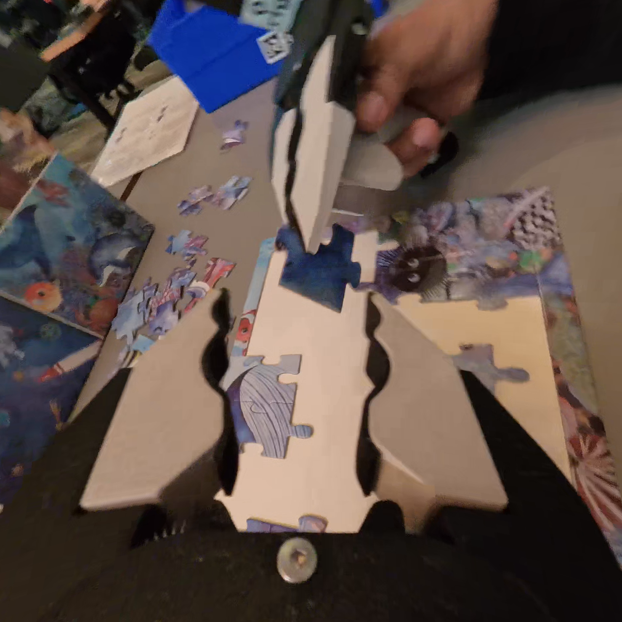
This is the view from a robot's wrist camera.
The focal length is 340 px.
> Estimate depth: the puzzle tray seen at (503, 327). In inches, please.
7.6 in
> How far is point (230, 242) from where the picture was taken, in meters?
0.334 m
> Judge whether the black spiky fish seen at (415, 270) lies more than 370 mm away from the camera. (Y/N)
N
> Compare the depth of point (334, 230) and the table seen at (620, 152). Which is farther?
the table seen at (620, 152)
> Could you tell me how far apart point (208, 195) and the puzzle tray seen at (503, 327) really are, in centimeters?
33.5 cm
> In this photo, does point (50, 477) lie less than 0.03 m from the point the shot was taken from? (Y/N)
N
